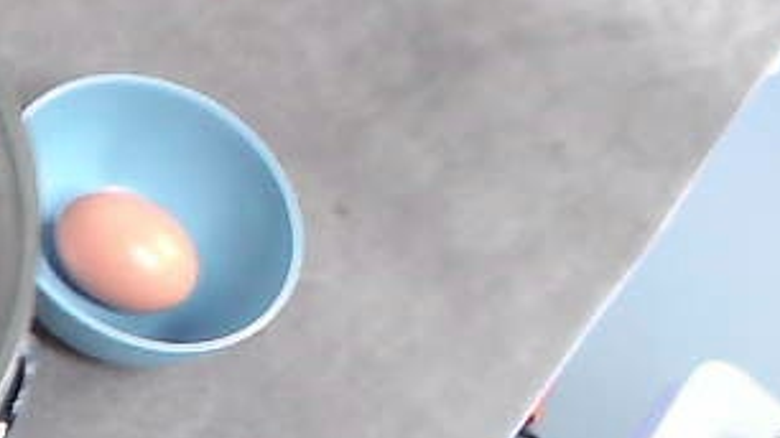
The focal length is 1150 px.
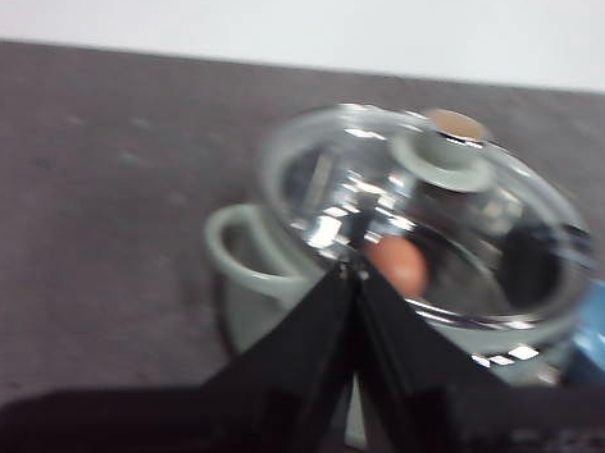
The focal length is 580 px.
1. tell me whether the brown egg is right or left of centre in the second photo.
right
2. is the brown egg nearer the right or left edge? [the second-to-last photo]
left
